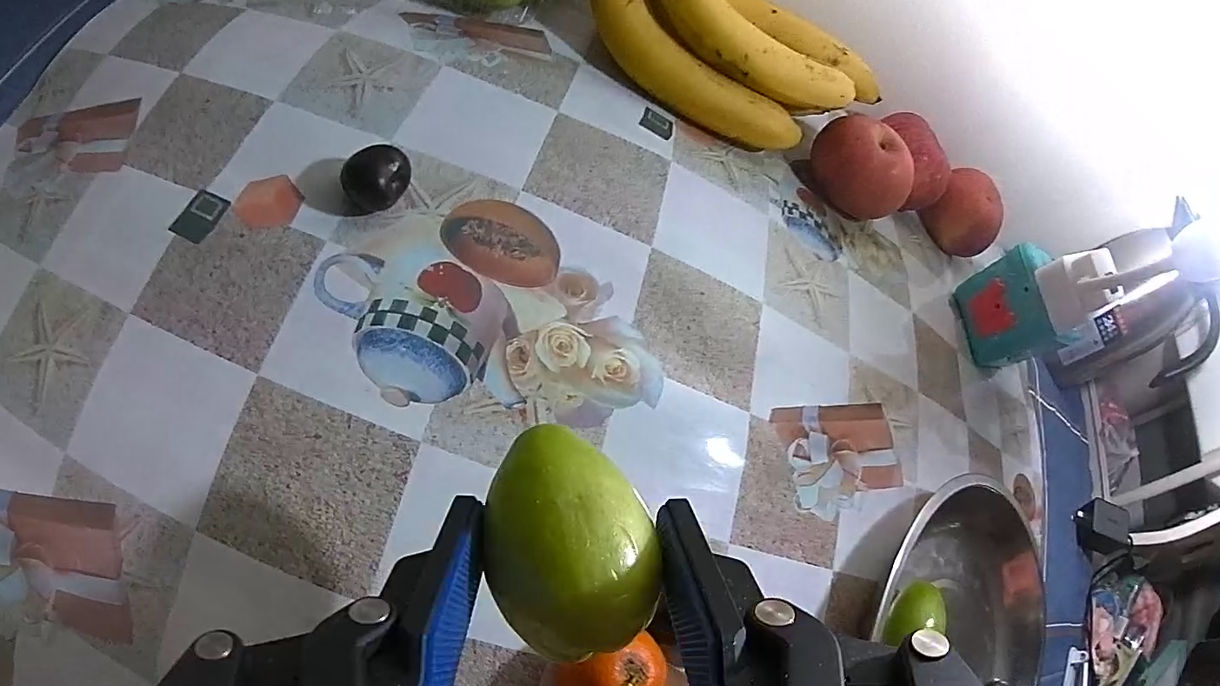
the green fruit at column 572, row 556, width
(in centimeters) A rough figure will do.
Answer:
Just about 4 cm.
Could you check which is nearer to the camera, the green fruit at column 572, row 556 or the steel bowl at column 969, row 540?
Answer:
The green fruit is the nearer one.
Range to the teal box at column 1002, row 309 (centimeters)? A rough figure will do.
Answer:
31 cm.
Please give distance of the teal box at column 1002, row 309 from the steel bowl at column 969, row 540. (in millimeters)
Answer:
~180 mm
